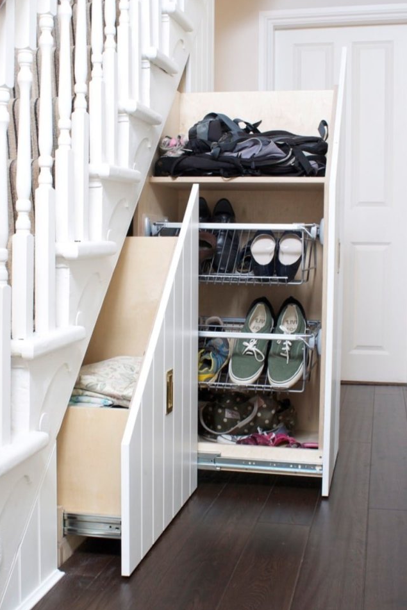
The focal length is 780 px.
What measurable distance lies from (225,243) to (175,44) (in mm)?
727

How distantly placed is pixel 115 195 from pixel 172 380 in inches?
20.7

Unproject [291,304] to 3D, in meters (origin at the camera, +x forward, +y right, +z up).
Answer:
(2.72, 0.31, 0.00)

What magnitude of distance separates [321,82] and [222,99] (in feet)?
5.15

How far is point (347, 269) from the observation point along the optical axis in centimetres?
421

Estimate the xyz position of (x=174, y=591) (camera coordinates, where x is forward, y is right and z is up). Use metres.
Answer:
(1.74, -0.06, -0.63)

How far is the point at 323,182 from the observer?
248 cm

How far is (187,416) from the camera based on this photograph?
7.66 feet

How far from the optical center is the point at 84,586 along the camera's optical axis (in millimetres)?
1768

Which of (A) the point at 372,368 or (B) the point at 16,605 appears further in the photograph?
(A) the point at 372,368

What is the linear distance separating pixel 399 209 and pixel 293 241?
73.2 inches

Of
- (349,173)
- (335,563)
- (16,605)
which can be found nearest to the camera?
(16,605)

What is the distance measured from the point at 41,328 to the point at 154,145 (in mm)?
1005

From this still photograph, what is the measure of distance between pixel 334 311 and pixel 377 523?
2.11 ft

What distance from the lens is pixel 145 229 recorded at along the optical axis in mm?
2619

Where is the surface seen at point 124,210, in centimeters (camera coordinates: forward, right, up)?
(222, -23, 27)

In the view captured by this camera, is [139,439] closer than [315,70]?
Yes

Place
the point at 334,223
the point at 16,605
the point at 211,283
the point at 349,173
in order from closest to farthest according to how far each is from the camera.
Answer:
the point at 16,605 < the point at 334,223 < the point at 211,283 < the point at 349,173

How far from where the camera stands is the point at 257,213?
9.71ft

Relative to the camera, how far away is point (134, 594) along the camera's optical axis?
1.73 metres

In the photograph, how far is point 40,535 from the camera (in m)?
1.75

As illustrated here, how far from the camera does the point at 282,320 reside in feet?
8.85

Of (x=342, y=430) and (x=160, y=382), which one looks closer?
(x=160, y=382)
